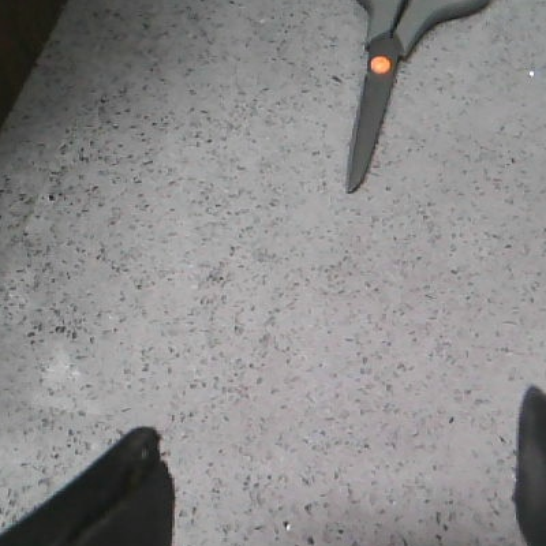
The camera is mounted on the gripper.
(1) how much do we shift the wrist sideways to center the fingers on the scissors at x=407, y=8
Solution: right 36mm
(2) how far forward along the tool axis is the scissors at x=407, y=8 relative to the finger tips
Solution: 313mm
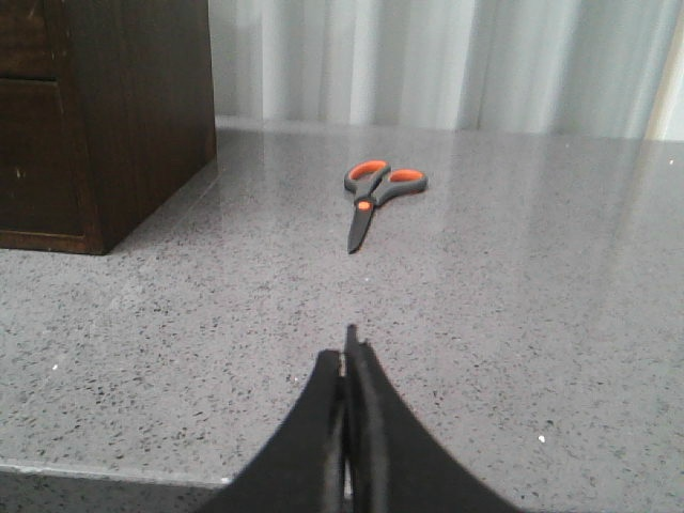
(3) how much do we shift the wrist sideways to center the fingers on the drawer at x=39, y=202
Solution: left 197mm
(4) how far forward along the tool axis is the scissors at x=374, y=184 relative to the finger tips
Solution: 384mm
